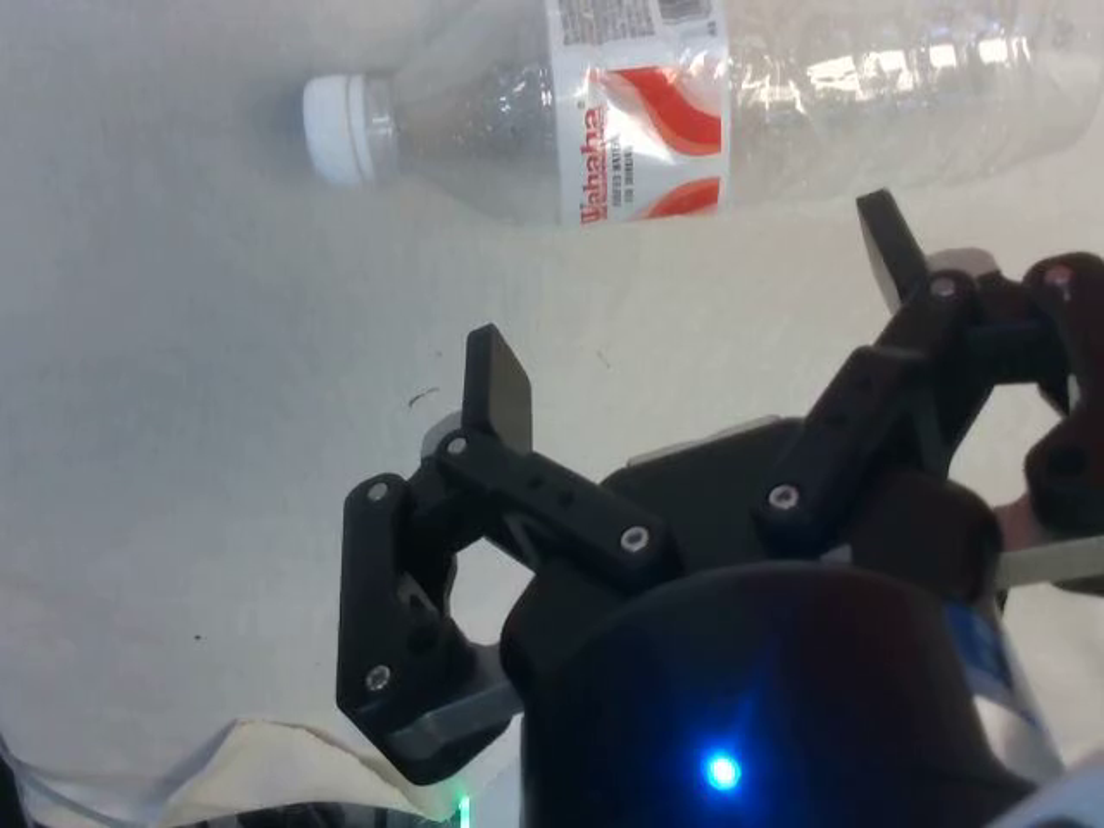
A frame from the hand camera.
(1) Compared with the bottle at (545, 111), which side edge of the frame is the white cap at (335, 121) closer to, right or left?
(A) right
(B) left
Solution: B
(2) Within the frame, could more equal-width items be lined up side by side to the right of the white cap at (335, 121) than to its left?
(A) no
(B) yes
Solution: B
